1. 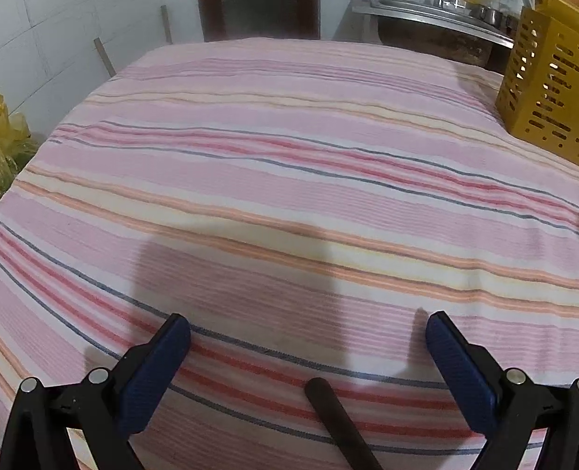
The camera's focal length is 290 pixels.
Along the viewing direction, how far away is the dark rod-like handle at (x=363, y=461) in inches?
Around 3.2 in.
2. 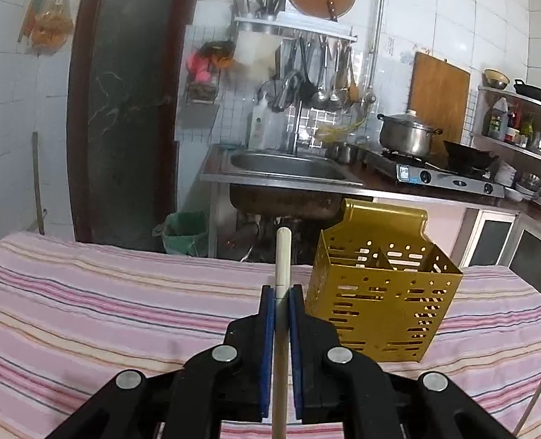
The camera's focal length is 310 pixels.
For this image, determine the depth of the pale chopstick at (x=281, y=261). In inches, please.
Around 5.4 in.
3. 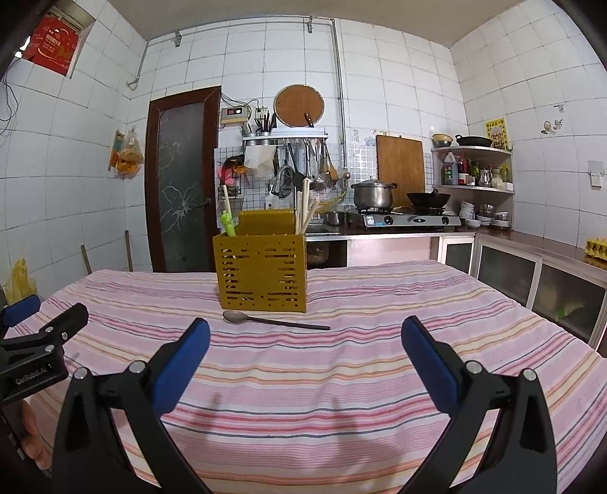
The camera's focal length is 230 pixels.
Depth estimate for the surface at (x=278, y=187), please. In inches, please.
Around 60.5 in.
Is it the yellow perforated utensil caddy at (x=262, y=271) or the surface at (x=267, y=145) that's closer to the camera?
The yellow perforated utensil caddy at (x=262, y=271).
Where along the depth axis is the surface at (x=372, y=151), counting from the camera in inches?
Around 64.9 in.
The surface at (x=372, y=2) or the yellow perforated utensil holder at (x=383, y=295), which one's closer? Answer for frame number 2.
The yellow perforated utensil holder at (x=383, y=295).
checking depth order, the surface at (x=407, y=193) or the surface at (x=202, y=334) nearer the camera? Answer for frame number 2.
The surface at (x=202, y=334).
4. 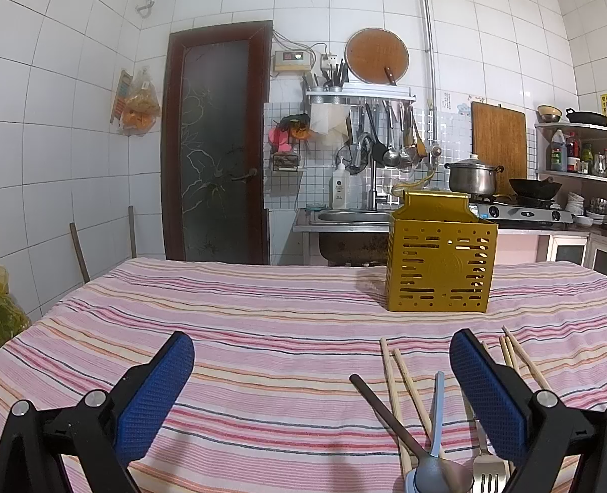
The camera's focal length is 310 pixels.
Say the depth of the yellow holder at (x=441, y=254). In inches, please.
Around 15.4 in.
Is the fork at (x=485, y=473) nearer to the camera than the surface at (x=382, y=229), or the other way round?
The fork at (x=485, y=473).
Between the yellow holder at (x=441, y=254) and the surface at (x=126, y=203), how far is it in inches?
Around 73.4 in.
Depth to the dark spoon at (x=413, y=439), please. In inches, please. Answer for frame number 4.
Around 7.2 in.
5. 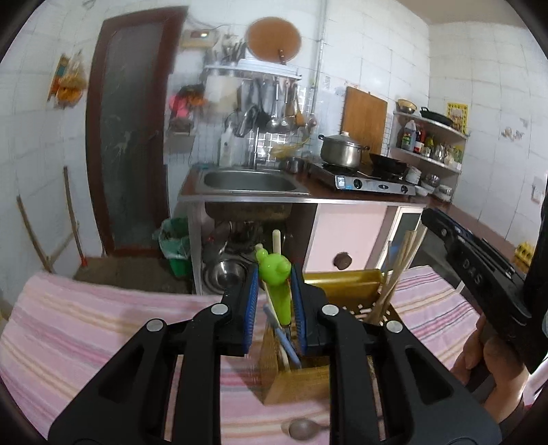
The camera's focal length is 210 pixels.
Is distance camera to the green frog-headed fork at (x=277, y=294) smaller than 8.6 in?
Yes.
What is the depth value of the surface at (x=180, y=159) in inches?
Around 48.7 in.
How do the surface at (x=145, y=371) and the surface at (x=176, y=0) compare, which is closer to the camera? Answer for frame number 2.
The surface at (x=145, y=371).
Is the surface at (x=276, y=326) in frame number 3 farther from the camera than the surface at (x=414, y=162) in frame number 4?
No.
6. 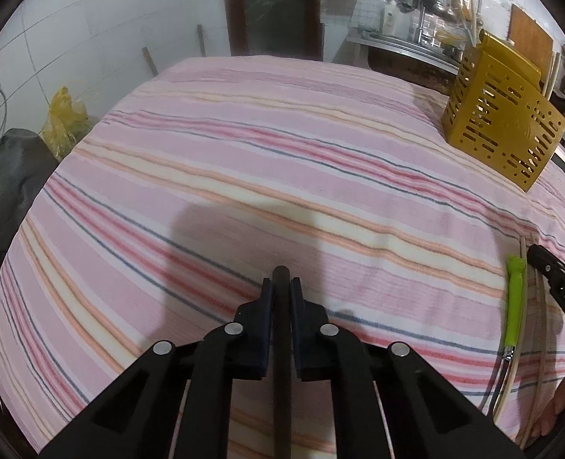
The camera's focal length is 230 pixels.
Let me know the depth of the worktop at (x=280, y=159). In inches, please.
Around 7.2 in.
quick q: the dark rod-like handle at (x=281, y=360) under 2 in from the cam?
No.
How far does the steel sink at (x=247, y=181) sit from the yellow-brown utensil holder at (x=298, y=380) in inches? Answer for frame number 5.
Around 38.2 in.
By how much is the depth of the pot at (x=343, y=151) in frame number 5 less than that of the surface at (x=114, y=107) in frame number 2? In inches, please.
11.8 in.
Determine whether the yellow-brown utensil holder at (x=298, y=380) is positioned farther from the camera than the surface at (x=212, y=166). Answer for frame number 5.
No.
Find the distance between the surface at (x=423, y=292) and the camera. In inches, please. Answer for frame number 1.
Around 4.8 in.
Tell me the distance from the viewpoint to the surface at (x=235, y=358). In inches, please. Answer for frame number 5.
Around 9.9 in.
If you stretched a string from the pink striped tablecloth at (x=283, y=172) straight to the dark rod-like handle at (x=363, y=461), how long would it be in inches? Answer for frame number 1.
Around 6.2 in.
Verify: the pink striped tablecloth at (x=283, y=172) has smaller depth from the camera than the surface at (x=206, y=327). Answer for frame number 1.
No.
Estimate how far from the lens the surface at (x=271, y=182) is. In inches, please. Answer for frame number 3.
Around 62.1 in.
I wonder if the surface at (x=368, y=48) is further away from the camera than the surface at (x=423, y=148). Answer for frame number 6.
Yes.
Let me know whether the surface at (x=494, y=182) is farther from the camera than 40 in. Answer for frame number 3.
Yes.
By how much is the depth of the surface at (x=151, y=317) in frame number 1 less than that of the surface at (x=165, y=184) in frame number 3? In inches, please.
56.8 in.
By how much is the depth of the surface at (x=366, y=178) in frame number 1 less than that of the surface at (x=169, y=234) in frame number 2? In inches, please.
46.0 in.
